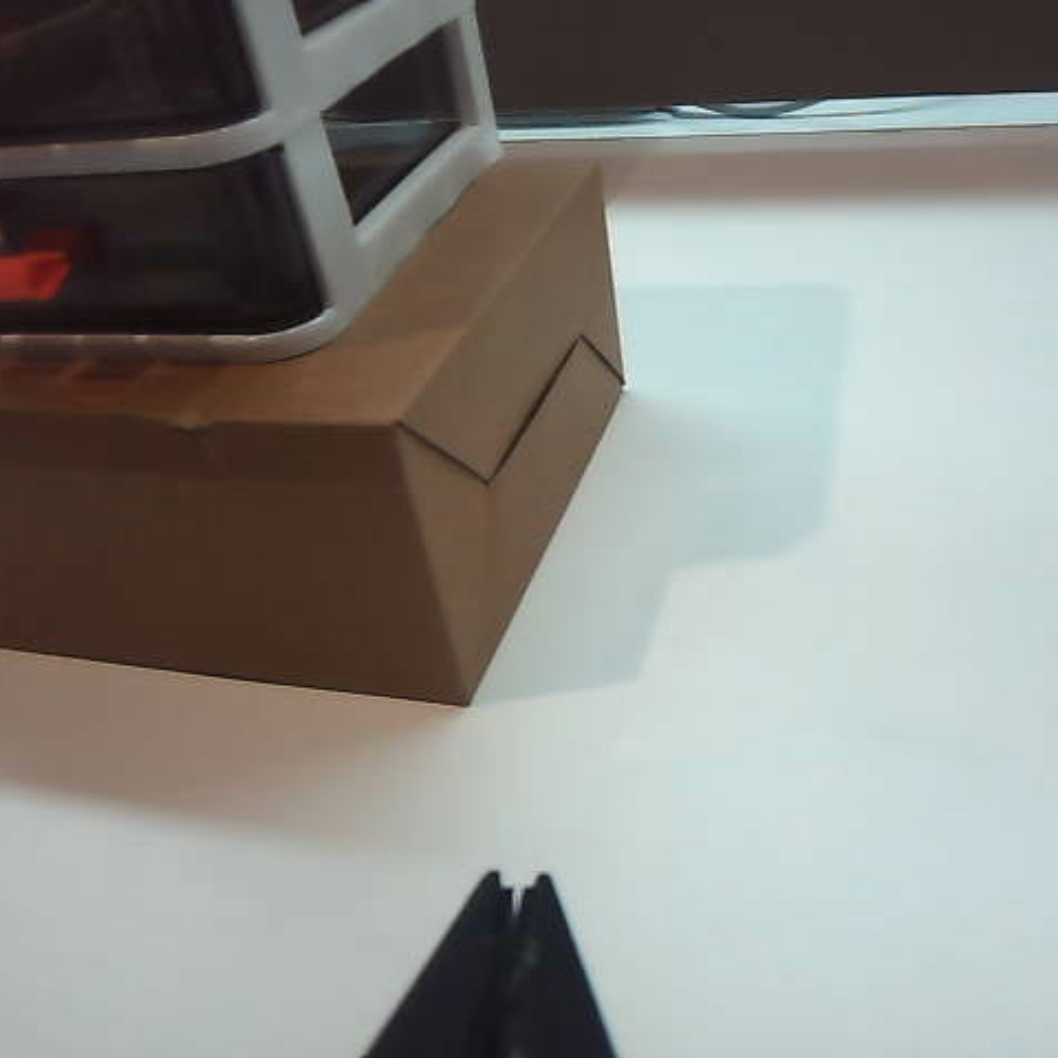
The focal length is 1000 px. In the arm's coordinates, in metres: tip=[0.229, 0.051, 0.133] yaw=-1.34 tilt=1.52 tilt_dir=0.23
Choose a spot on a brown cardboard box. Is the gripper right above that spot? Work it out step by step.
Brown cardboard box: pixel (230, 532)
Spot straight below the gripper: below the image
Error right in the image ≈ -0.098 m
Error up in the image ≈ 0.154 m
Image right, in the arm's axes = (cos(yaw), sin(yaw)) = (cos(-1.34), sin(-1.34)) = (0.229, -0.973)
Image up, in the arm's axes = (-sin(yaw), cos(yaw)) = (0.973, 0.229)
Move = error right × image right + error up × image up = -0.098 × (0.229, -0.973) + 0.154 × (0.973, 0.229) = (0.127, 0.131) m
Target = tip + move = (0.229, 0.051) + (0.127, 0.131) = (0.356, 0.182) m
Length of the move = √(0.127² + 0.131²) = 0.182 m
Lined up (within 0.02 m)? 0.182 ≥ 0.02, so no
